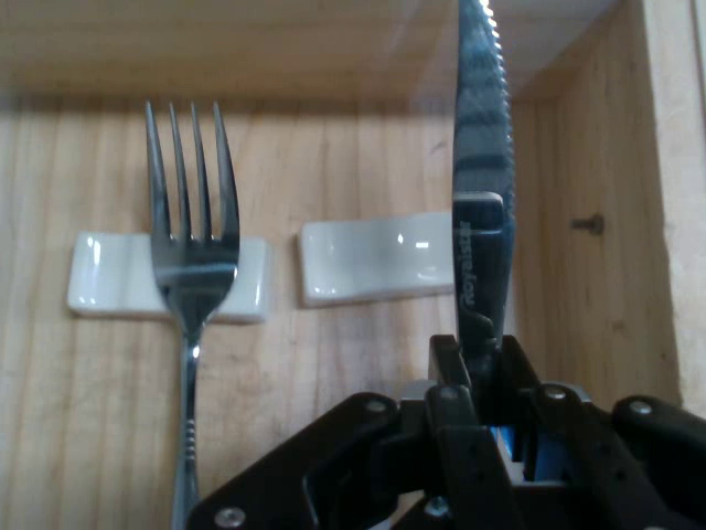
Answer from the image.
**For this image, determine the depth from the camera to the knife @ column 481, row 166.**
16.5 centimeters

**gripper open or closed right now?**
It's closed on the knife handle.

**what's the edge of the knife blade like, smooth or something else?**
serrated, with small teeth

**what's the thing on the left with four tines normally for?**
picking up food to eat

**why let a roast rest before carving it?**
Resting helps the meat hold on to its juices when it's sliced.

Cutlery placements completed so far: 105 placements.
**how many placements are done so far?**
105 placements are done so far.

